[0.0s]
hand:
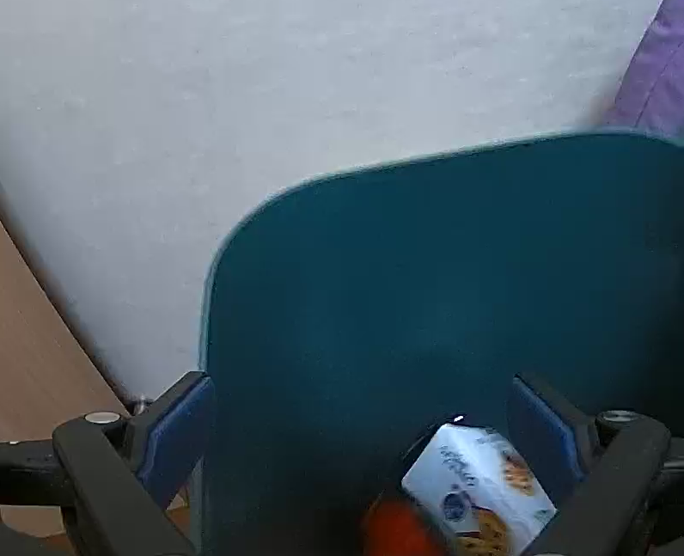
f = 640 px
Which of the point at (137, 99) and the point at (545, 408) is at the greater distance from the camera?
point at (137, 99)
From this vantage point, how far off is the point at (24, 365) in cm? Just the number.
63.0
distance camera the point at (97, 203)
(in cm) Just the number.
60.3
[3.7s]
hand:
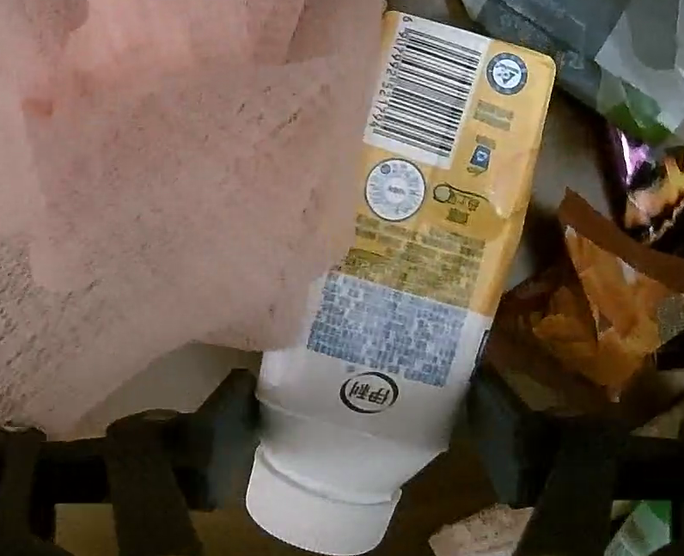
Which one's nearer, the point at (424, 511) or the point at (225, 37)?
point at (225, 37)
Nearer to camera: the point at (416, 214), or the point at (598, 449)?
point at (598, 449)
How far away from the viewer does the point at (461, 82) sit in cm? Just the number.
11.7
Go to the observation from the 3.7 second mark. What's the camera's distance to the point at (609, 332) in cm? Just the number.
16.2
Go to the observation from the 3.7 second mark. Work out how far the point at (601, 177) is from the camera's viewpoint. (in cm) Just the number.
17.8
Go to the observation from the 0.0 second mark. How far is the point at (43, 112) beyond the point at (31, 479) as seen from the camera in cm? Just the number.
43.8
